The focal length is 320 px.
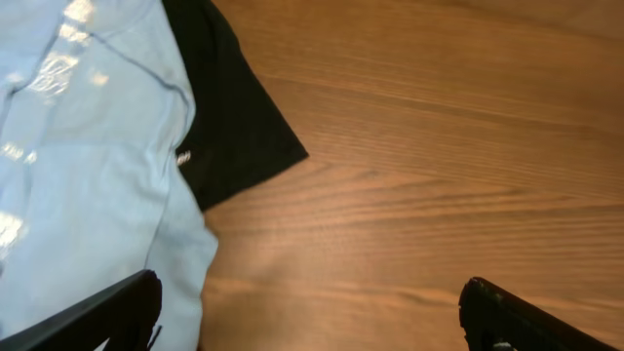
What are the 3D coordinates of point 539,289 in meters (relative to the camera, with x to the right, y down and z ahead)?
(0.253, 0.126, 0.349)

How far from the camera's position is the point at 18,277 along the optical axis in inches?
9.40

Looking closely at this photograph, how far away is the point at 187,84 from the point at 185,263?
6.56 inches

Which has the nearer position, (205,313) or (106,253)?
(106,253)

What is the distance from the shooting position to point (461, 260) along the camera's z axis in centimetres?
33.9

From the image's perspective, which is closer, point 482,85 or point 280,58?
point 280,58

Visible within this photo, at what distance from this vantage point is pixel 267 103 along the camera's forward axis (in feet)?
1.098

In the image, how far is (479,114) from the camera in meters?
0.389

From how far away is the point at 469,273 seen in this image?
33.7 centimetres

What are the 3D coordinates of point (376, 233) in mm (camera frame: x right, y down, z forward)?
(66, 59, 328)

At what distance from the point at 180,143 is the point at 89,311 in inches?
9.16

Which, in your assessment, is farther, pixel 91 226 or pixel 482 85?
pixel 482 85

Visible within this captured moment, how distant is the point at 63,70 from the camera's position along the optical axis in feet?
0.908

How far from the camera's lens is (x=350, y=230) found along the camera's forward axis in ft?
1.060

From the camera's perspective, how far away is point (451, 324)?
320 millimetres

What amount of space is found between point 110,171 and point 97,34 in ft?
0.464

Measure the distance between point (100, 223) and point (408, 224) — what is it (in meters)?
0.282

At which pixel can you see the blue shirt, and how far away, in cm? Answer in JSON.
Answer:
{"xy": [79, 146], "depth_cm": 25.0}

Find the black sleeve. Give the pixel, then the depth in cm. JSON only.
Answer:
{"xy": [239, 123], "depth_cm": 31.7}
